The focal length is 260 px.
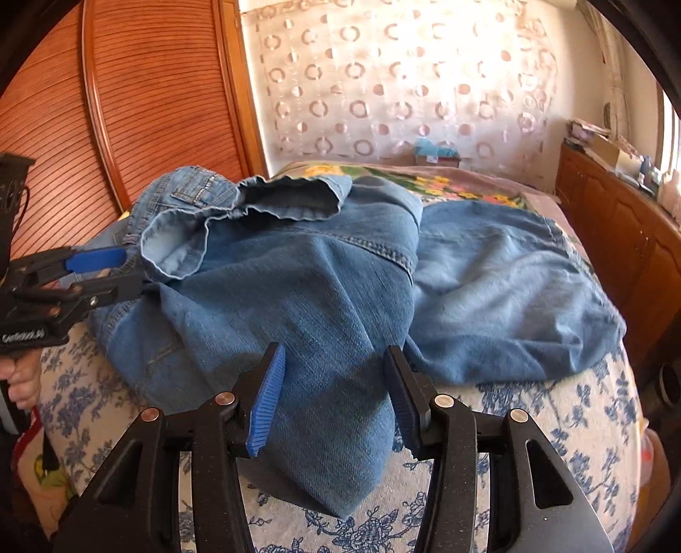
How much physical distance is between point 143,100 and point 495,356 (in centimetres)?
111.6

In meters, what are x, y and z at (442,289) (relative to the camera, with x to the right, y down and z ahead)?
(0.079, 0.006, 0.179)

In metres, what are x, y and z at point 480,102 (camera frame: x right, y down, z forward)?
(1.012, -1.234, 1.271)

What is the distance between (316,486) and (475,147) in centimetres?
204.0

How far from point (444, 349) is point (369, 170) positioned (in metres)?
1.21

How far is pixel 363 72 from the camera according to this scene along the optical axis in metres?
1.41

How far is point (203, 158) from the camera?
37.00 inches

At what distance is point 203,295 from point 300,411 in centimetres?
9.4

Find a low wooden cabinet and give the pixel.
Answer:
(617, 221)

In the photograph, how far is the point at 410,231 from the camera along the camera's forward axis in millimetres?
184

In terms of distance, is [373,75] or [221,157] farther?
[373,75]

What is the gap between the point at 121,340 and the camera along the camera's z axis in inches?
5.64

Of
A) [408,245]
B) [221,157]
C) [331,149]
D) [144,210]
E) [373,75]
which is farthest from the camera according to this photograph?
[331,149]

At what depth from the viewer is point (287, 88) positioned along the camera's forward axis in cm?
163.4

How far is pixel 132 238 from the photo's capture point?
22.3 cm

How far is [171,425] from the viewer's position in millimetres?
63

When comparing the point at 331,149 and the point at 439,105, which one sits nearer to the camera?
the point at 439,105

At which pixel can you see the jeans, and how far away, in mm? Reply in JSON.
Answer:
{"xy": [319, 277], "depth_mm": 134}

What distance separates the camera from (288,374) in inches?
4.46
